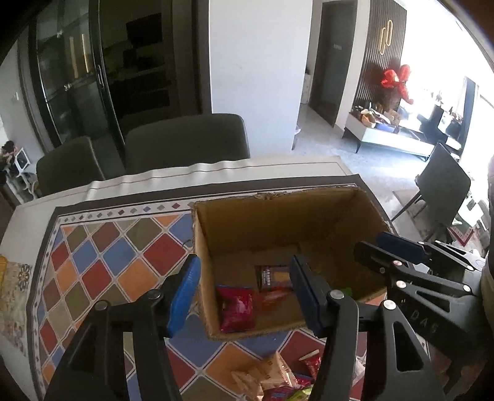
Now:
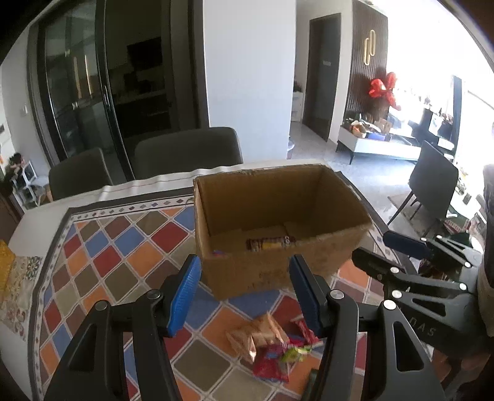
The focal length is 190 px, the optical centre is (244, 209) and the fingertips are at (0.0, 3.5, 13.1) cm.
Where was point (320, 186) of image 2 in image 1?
[346, 209]
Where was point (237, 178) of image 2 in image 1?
[248, 203]
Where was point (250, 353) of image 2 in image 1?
[257, 396]
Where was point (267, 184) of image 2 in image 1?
[285, 208]
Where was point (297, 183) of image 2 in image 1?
[319, 206]
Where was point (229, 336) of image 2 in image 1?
[235, 376]
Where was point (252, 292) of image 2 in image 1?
[259, 333]
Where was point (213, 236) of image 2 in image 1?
[216, 258]
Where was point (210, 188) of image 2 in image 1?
[213, 214]
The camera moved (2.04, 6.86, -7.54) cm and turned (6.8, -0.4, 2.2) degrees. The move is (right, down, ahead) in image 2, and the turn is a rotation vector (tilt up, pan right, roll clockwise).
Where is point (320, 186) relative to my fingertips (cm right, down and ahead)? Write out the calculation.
Match in image 1: (346, 209)
Lens distortion: noticeable, but triangulation still works here
Without the rotation = (346, 209) rotated by (-6.8, 0.4, -2.2) degrees = (349, 228)
Shift in y = 228 - 186 = 42 px
Pixels from centre = 228 - 209 = 19 px
Depth = (focal length × move down - pixels from centre × move ahead) / shift = (190 × 6.86 - 19 × (-7.54)) / 42 = (1303.4 - (-143.26)) / 42 = 1446.66 / 42 = 34.4 cm
Right of the camera ≈ 14.6 cm
Down from the camera ≈ -4.4 cm
From the fingertips = (right, down, depth) - fingertips = (14.6, -4.4, 34.4) - (0.0, 3.5, 13.1) = (14.6, -7.9, 21.3) cm
Between the fingers? no
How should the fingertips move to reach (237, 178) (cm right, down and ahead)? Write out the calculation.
Match in image 1: (248, 203)
Lens distortion: small
Without the rotation = (248, 203) rotated by (-6.8, 0.4, -2.2) degrees = (250, 225)
Shift in y = 225 - 178 = 47 px
Pixels from centre = 225 - 209 = 16 px
Depth = (focal length × move down - pixels from centre × move ahead) / shift = (190 × 6.86 - 16 × (-7.54)) / 47 = (1303.4 - (-120.64)) / 47 = 1424.04 / 47 = 30.3 cm
Right of the camera ≈ -1.2 cm
Down from the camera ≈ -5.1 cm
From the fingertips = (right, down, depth) - fingertips = (-1.2, -5.1, 30.3) - (0.0, 3.5, 13.1) = (-1.2, -8.6, 17.2) cm
Between the fingers? no
